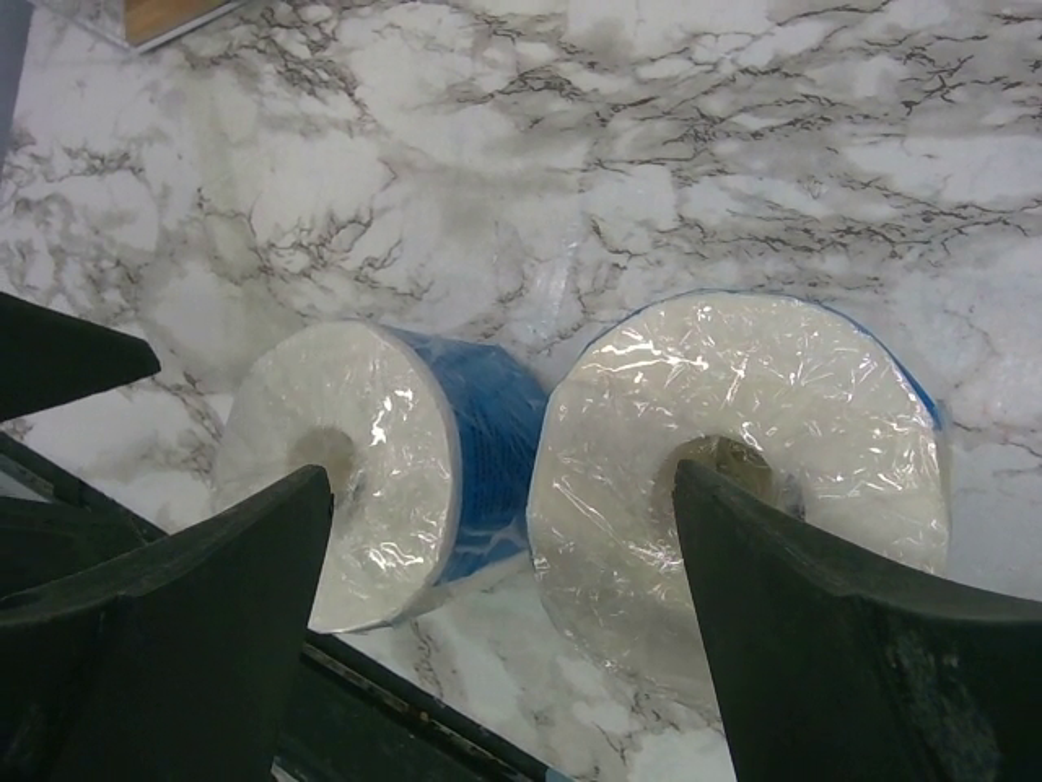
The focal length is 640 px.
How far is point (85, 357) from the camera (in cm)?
23.2
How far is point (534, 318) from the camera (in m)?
0.30
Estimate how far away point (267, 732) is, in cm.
11.1
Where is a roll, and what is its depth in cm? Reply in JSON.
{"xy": [420, 424], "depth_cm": 20.7}
